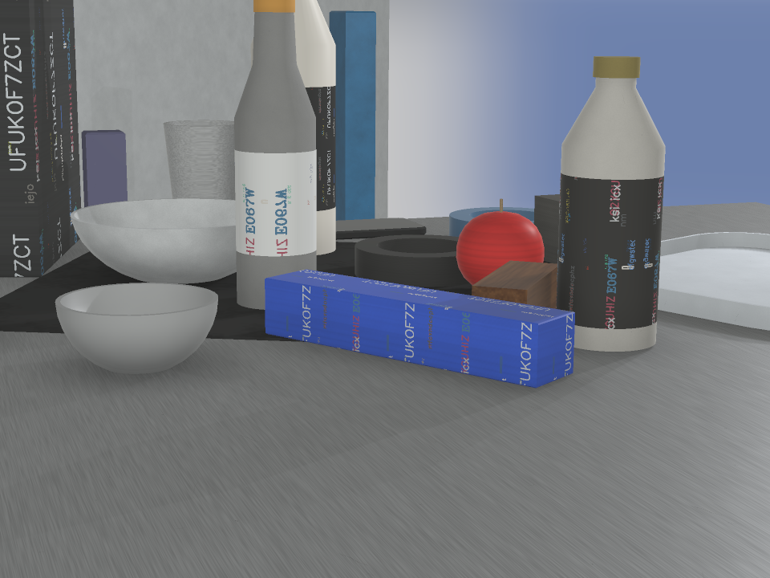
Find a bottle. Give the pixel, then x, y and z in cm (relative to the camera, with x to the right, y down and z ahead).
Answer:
(273, 160), at (-8.0, -9.2, 96.4)

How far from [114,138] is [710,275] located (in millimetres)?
1808

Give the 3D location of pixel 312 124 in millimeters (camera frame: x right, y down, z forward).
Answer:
(-53, -120, 978)

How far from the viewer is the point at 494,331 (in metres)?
0.795

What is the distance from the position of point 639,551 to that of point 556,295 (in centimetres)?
38.9

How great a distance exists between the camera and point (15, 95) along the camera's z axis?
1.080 m

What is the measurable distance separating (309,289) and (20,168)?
33.9 cm

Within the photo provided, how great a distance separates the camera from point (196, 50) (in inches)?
192.51

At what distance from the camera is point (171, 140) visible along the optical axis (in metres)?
1.216

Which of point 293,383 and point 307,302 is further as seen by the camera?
point 307,302

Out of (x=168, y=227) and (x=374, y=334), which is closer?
(x=374, y=334)

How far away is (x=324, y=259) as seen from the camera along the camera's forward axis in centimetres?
119.0

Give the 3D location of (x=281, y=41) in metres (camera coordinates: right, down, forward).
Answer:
(-0.074, -0.177, 0.963)

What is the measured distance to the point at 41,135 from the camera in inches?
43.82

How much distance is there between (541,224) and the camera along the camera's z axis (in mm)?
1191

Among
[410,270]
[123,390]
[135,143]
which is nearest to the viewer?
[123,390]

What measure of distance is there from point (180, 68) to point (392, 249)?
381.2 centimetres

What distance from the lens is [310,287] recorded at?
2.888 ft
